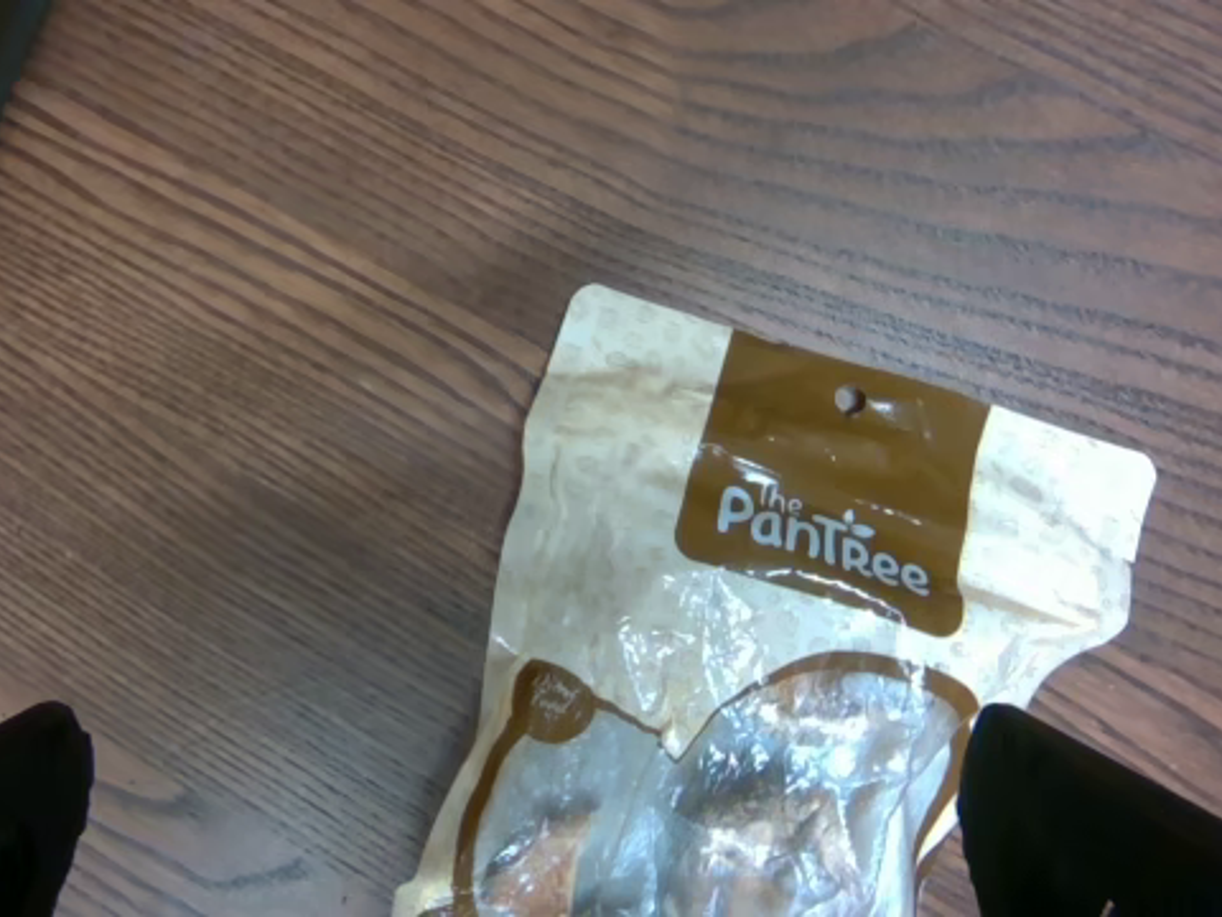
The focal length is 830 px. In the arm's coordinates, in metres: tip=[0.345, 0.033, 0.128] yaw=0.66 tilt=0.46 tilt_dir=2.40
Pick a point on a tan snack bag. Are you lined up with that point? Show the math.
Tan snack bag: at (823, 548)
Going straight down, the gripper lands at: (546, 590)
Error right in the picture ≈ 0.066 m
Error up in the picture ≈ 0.013 m
Picture right, in the arm's axes = (cos(yaw), sin(yaw)) = (cos(0.66), sin(0.66)) = (0.790, 0.613)
Picture up, in the arm's axes = (-sin(yaw), cos(yaw)) = (-0.613, 0.790)
Move = error right × picture right + error up × picture up = 0.066 × (0.790, 0.613) + 0.013 × (-0.613, 0.790) = (0.044, 0.051) m
Target = tip + move = (0.345, 0.033) + (0.044, 0.051) = (0.389, 0.084) m
Distance to move = √(0.044² + 0.051²) = 0.067 m
Lined up (within 0.02 m)? 0.067 ≥ 0.02, so no
